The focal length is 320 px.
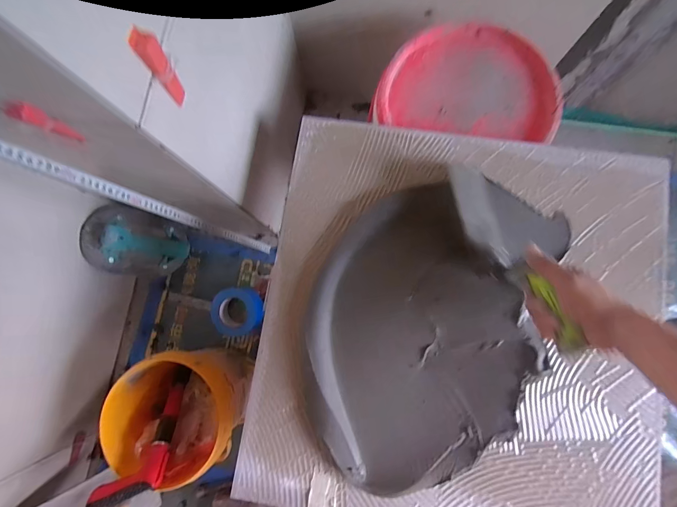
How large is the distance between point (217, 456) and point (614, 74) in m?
1.167

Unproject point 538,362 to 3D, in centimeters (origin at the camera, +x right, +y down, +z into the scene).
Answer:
(28.5, 15.5, 44.9)

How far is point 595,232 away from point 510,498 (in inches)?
16.41

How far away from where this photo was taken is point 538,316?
15.48 inches

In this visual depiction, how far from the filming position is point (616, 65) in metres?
0.684

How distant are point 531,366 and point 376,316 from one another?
22.9 cm

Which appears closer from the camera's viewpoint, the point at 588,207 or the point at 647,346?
the point at 647,346

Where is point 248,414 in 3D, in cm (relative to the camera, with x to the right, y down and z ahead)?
(-14.0, 25.0, 48.9)

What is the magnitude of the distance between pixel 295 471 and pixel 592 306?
452 millimetres

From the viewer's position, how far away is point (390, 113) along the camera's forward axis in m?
0.566

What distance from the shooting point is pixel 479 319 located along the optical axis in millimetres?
469

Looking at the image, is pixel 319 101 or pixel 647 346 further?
pixel 319 101

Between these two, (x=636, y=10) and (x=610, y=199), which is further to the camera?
(x=636, y=10)

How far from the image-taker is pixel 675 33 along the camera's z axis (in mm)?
585

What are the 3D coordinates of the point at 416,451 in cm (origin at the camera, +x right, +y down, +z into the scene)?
(11.3, 28.8, 45.8)

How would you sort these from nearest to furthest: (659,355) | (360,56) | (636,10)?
(659,355)
(636,10)
(360,56)

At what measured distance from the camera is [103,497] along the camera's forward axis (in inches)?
21.02

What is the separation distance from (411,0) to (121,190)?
0.801 metres

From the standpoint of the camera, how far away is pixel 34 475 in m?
0.651

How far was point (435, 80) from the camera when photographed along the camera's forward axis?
57.9 centimetres

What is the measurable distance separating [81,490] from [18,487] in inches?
4.56

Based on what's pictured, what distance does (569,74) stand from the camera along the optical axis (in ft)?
2.372

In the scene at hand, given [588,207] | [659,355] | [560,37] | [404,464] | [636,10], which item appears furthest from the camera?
[560,37]
